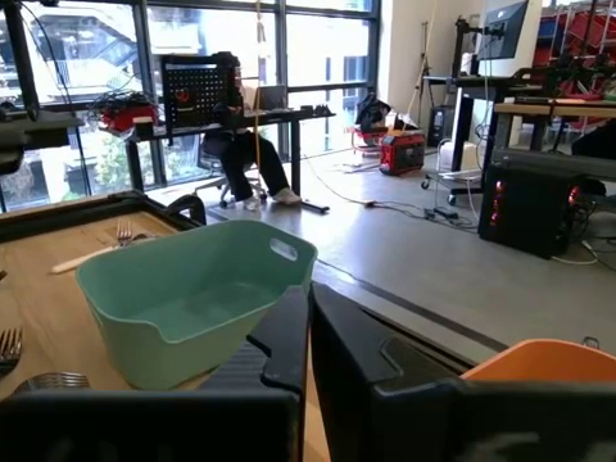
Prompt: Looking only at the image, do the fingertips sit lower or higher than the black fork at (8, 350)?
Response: Higher.

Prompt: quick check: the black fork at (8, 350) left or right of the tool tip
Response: Left.

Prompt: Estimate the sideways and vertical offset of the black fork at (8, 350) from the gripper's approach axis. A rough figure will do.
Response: 26 cm to the left / 19 cm down.

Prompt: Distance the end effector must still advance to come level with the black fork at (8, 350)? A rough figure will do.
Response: Around 24 cm.

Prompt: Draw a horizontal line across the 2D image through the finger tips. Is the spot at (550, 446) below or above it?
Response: Below.

